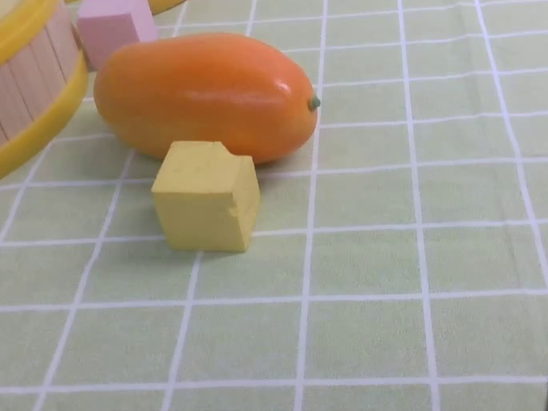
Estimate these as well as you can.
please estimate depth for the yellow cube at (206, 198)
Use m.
0.297m or so.
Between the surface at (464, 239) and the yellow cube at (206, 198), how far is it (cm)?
Just about 11.0cm.
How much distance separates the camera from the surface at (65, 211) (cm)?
Depth: 35.5cm.
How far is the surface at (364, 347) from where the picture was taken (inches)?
Looks like 10.6in.
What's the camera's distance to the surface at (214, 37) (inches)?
Around 13.3in.
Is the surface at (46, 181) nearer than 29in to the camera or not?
Yes.
